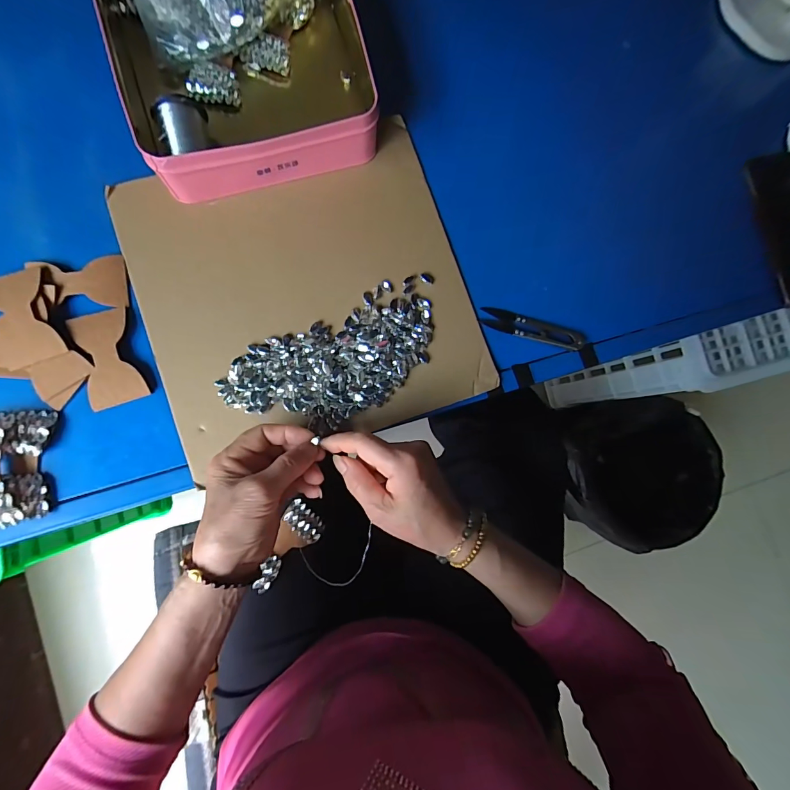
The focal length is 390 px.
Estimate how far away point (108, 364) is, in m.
0.333
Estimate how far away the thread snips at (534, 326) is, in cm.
37.5
